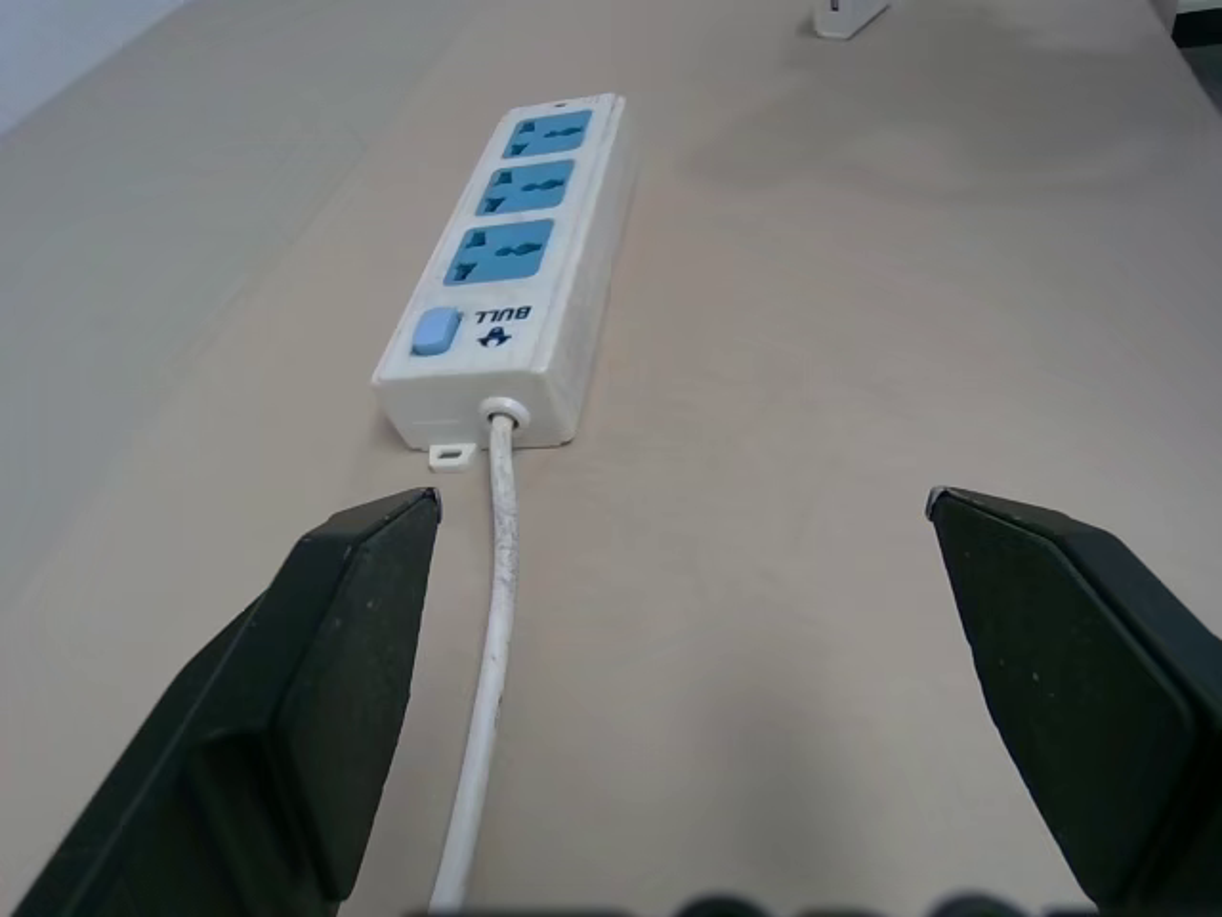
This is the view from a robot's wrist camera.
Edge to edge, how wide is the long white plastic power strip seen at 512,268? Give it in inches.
2.5
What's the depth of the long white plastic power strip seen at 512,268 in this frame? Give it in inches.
9.6
